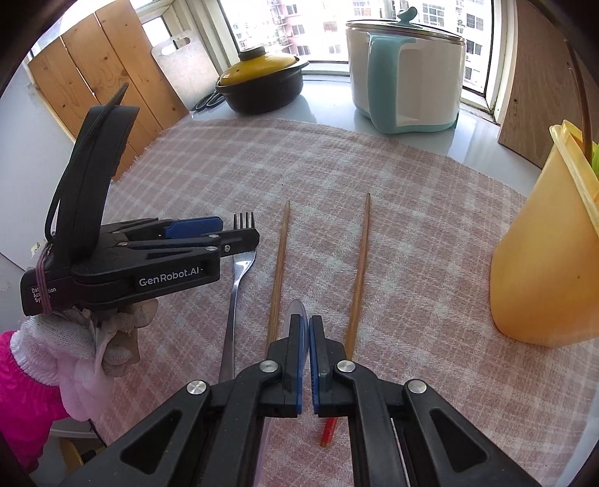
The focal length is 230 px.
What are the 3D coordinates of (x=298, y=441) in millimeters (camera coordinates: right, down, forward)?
(-2, 133, 131)

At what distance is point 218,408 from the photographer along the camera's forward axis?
6.2cm

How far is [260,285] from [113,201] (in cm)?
40.8

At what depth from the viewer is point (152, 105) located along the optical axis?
0.37m

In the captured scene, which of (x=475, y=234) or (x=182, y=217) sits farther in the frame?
(x=182, y=217)

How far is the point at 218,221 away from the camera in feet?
0.69

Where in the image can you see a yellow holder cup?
(543, 262)

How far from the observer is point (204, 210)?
254 mm

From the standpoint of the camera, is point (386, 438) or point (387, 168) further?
point (387, 168)

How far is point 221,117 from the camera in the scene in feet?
1.26

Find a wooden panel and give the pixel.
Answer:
(97,67)

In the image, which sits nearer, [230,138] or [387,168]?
[387,168]

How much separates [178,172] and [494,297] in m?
0.43

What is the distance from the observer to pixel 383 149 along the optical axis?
24.2 cm

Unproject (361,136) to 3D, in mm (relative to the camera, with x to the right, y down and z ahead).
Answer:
(77, -160, 261)

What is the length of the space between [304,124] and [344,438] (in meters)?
0.37

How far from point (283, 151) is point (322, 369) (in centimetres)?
26.7

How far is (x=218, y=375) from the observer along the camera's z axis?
0.543ft

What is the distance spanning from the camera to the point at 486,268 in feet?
0.51

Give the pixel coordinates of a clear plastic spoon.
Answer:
(296,311)
